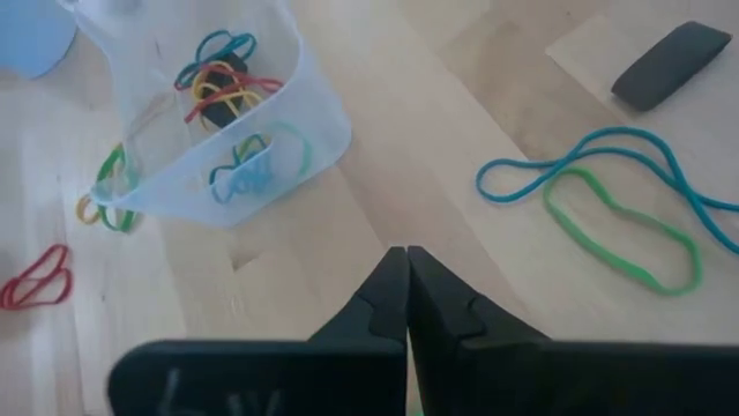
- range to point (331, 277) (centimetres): 22.0
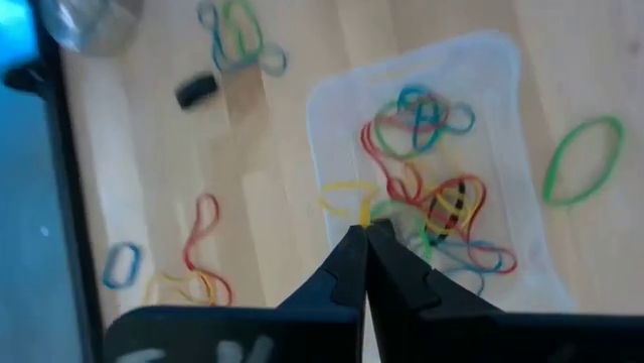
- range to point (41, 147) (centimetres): 44.4
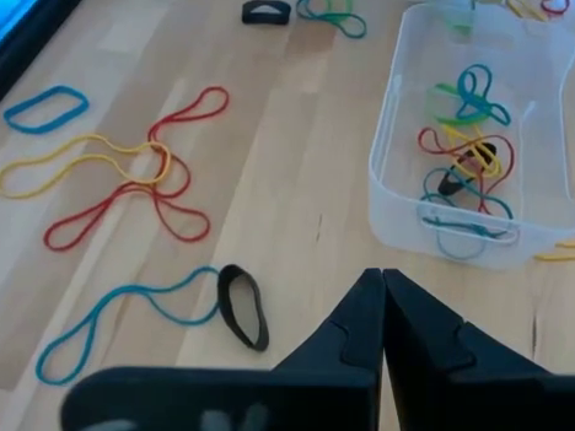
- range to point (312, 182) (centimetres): 33.4
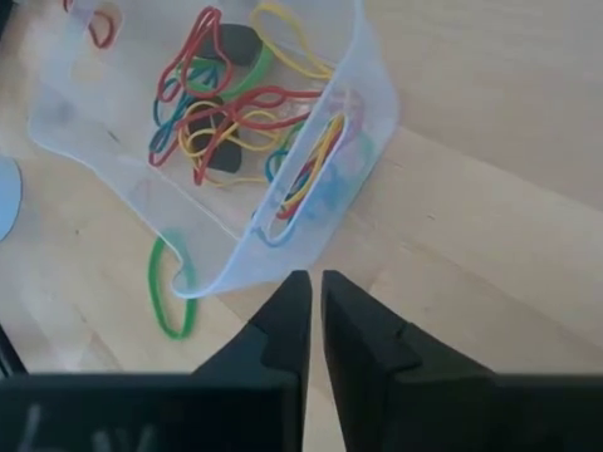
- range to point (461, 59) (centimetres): 20.0
